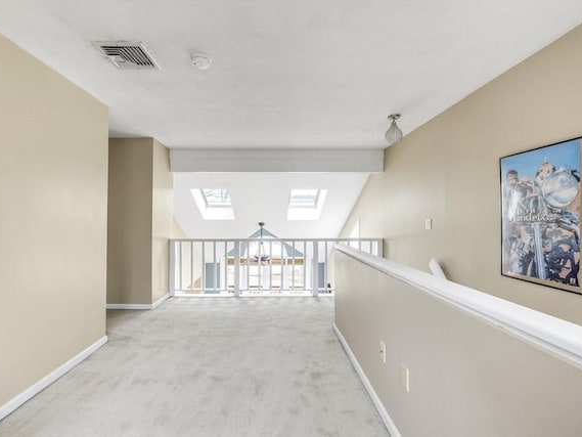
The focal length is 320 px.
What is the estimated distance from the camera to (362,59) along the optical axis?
2154 millimetres

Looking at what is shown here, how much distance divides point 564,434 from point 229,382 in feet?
6.50

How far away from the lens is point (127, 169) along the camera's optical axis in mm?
4016

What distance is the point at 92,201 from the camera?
2703mm

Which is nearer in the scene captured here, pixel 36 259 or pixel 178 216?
pixel 36 259

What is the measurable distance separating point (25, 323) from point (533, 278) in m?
3.24

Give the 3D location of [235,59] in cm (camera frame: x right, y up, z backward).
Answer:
(-37, 105, -212)

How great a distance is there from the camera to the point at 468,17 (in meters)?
1.72

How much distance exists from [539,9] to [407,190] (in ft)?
8.58

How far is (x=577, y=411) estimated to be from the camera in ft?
2.17

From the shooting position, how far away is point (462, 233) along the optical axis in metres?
2.93

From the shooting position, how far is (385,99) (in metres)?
2.91

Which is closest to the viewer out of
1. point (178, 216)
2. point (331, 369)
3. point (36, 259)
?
point (36, 259)

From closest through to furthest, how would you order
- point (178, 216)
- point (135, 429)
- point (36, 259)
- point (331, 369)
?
point (135, 429), point (36, 259), point (331, 369), point (178, 216)

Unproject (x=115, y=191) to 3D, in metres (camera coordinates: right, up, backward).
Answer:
(-2.23, 0.34, -4.00)

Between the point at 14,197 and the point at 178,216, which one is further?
the point at 178,216

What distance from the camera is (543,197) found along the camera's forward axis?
2.02 m

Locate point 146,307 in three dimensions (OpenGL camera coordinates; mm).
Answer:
(-1829, -1126, -4013)

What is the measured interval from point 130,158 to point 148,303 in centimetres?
186

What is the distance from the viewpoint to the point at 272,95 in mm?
2744

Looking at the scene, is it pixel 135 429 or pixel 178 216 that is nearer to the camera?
pixel 135 429

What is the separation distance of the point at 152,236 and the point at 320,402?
2.97 m

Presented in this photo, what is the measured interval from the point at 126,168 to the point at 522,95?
4067 millimetres
